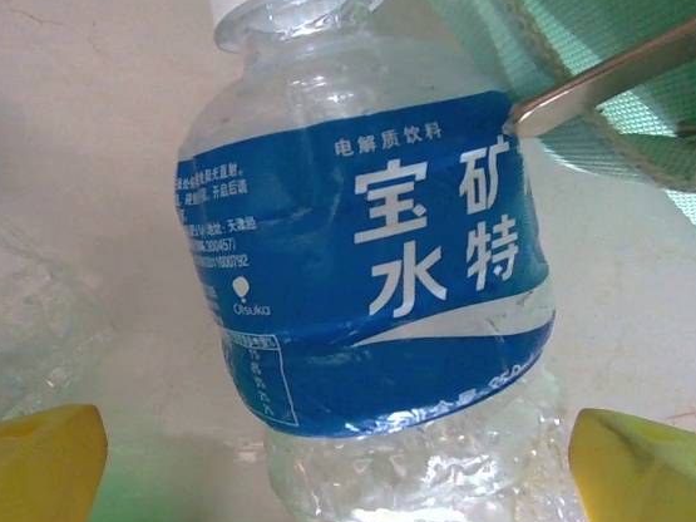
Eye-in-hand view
Between the spot at 110,182 and the spot at 534,82, which is nearer the lens?
Answer: spot at 534,82
Find the depth of the blue-labelled bottle @ 359,280. Report lengths in inches. Leave out the unit.
Answer: 2.8
For the log: distance between the blue-labelled bottle @ 359,280 and the spot at 365,225 (inches)? Leave out the unit.
Answer: 0.3
Could you figure out which of the spot at 675,301 and the spot at 365,225 is farther away?
Answer: spot at 675,301
What's the camera's distance to the spot at 536,39 (inches)? Leave out the unit.
Answer: 2.7
camera to the spot at 197,426 distance pls
Report lengths in inches. Leave out the unit.
Answer: 5.4
Measure the straight-line distance from the spot at 573,333 to the spot at 534,82. Report lengths in inches. Leave out the unit.
Answer: 3.3
